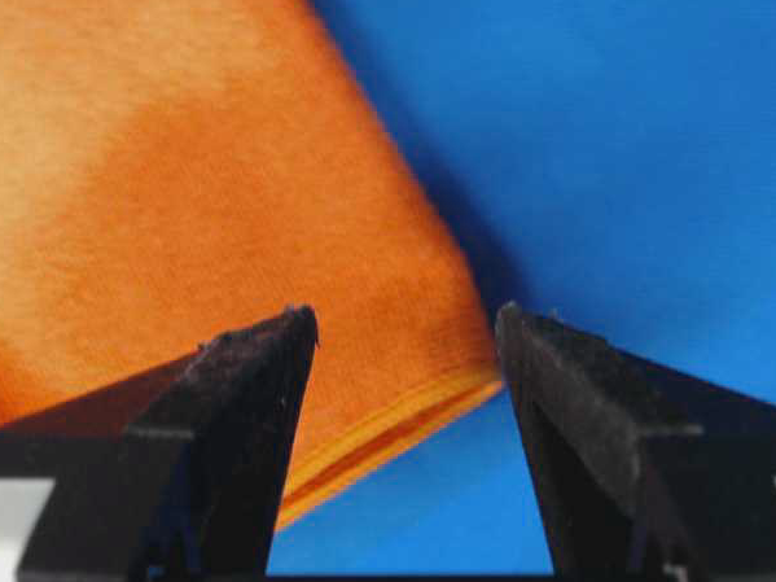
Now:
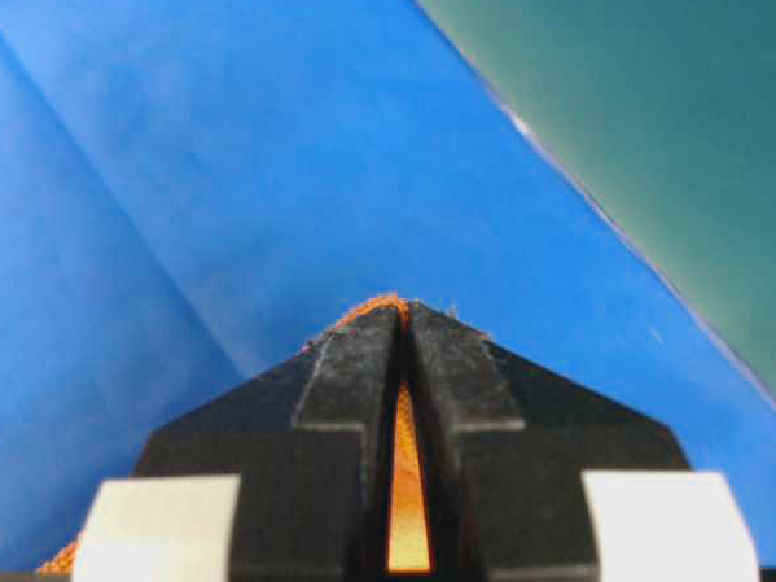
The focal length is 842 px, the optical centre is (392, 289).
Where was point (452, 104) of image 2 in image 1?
out of view
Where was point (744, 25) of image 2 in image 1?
out of view
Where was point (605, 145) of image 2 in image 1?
out of view
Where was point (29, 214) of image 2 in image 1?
out of view
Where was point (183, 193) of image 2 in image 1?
out of view
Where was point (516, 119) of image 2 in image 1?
out of view
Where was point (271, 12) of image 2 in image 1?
out of view
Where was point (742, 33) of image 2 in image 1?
out of view
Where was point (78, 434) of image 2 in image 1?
out of view
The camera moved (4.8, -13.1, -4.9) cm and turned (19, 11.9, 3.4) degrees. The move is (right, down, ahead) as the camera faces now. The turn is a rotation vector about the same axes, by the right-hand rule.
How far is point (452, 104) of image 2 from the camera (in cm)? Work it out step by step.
In image 1: out of view, so can't triangulate
Estimated depth: about 38.7 cm
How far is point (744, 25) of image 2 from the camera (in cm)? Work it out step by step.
In image 1: out of view, so can't triangulate
Estimated depth: about 41.4 cm
